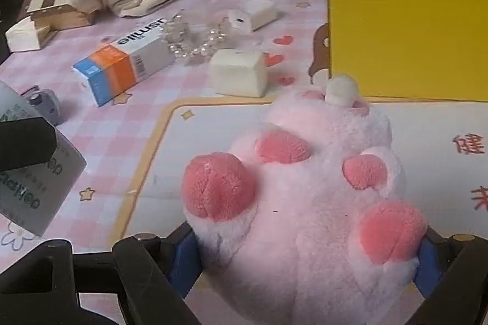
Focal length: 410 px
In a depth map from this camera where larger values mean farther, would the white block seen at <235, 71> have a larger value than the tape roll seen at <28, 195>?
yes
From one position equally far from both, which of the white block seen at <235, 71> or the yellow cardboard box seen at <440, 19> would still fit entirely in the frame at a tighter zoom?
the white block
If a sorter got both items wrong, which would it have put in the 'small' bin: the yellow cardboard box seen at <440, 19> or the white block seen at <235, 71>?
the yellow cardboard box
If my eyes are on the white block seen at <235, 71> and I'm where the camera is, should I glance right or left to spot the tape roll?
left
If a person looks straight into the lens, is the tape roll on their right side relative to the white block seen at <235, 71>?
yes
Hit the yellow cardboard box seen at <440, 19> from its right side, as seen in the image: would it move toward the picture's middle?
yes
